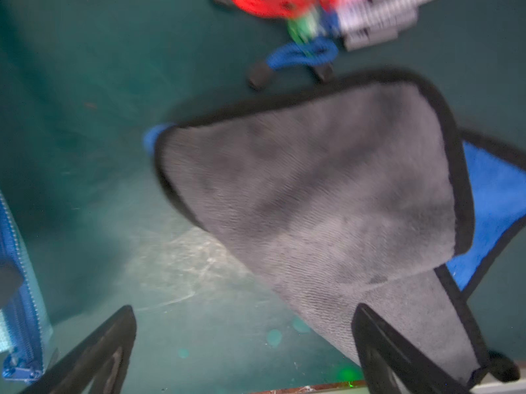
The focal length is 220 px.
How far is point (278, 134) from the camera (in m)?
0.16
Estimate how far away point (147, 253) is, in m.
0.19
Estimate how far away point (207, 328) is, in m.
0.21
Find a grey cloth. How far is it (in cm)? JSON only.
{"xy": [316, 184], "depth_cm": 15.3}
